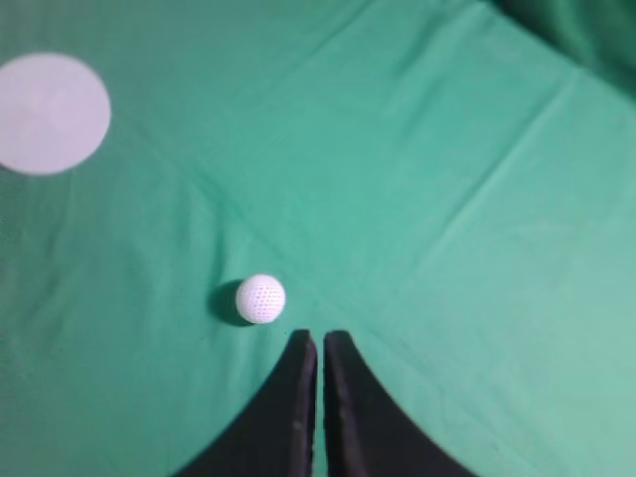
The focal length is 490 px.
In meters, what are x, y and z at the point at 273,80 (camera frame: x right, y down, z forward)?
(-0.049, -0.148, 0.517)

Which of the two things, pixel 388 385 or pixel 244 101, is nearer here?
pixel 388 385

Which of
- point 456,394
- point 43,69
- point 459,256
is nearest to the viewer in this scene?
point 456,394

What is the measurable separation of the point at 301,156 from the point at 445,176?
144mm

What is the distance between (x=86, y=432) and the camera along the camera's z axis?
391 millimetres

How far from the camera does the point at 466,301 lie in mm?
439

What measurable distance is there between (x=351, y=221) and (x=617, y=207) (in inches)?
10.17

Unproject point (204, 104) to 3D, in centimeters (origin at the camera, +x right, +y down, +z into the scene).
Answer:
(-11.9, -12.0, 50.4)

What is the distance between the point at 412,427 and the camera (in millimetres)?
77

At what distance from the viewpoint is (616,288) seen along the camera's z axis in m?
0.447

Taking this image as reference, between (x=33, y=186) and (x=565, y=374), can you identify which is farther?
(x=33, y=186)

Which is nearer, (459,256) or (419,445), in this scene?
(419,445)

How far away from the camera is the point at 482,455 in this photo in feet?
1.296

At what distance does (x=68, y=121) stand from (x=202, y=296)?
224mm

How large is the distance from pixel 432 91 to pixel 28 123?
40.8 centimetres

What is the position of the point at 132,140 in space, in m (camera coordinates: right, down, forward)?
(-0.186, -0.080, 0.486)

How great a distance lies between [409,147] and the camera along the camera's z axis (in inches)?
19.40

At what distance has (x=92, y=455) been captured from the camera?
1.263ft

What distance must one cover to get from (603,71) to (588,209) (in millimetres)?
168

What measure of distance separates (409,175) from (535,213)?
0.124m

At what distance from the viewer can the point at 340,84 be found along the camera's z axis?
1.699ft

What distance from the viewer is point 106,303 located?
0.428 metres

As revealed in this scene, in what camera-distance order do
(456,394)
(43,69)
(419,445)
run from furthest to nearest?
(43,69) → (456,394) → (419,445)
